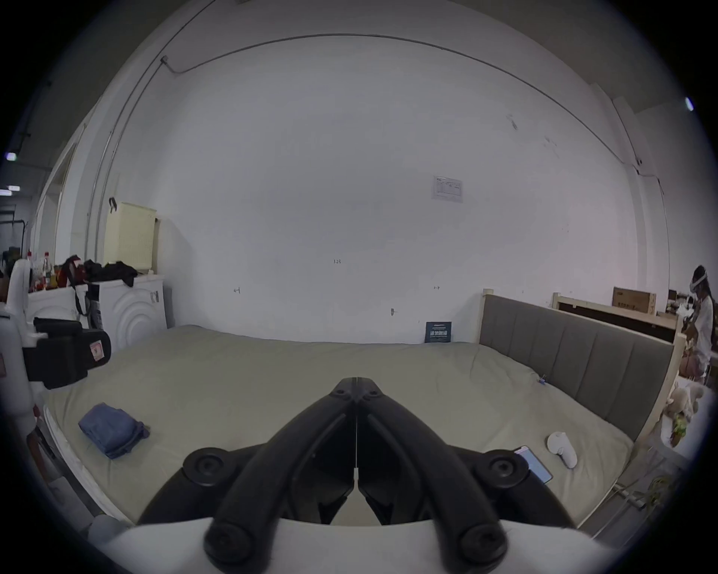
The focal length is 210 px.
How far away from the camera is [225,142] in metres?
1.098

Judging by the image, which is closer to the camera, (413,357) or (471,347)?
(413,357)

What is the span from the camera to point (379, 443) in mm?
66

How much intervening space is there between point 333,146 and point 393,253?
78.4 centimetres

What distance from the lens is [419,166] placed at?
3.844 ft

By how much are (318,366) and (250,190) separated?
44.09 inches

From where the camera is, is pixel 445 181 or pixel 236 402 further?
pixel 445 181

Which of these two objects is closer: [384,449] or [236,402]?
[384,449]

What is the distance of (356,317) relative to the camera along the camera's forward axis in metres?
1.236

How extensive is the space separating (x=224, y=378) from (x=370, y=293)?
86.8 centimetres

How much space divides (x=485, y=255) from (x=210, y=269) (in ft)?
5.945

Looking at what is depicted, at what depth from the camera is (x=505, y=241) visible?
1.234 metres

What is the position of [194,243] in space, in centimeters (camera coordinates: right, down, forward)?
(-113.3, -30.5, 115.8)

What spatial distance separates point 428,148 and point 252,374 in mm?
1587

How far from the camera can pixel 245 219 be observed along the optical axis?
3.812ft

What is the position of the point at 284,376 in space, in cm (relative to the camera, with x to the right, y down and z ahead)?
(-28.5, 34.1, 73.9)

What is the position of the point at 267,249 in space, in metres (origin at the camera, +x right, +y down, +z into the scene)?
(-0.547, -0.228, 1.184)

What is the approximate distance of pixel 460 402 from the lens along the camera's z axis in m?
0.586

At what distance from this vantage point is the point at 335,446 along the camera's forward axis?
68mm

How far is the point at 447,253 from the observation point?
4.022 ft

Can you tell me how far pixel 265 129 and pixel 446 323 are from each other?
1783 millimetres

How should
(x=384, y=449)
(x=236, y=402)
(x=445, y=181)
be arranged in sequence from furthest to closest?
(x=445, y=181)
(x=236, y=402)
(x=384, y=449)

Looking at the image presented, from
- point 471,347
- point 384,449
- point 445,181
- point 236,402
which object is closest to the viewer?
point 384,449
